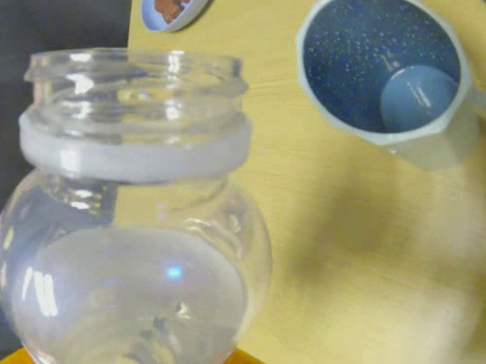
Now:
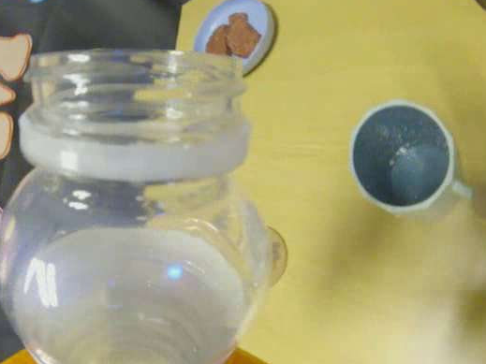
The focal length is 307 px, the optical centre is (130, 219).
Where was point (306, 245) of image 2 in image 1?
[278, 204]
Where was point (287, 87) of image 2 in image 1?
[238, 25]
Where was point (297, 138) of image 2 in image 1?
[254, 78]
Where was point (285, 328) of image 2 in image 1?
[263, 307]
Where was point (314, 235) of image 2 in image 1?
[286, 191]
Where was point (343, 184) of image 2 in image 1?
[311, 122]
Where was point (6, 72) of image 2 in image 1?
out of view
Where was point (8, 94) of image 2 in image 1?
out of view
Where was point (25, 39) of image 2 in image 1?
out of view
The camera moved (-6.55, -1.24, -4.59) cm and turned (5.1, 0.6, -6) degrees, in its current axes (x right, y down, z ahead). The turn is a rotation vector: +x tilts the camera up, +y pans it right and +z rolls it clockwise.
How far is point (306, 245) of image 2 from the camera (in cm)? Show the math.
Same point in image 1: (278, 204)
Lens distortion: too large to triangulate
Depth ≈ 29.9 cm
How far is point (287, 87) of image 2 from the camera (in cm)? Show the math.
Same point in image 1: (238, 25)
Lens distortion: too large to triangulate
Depth ≈ 33.2 cm
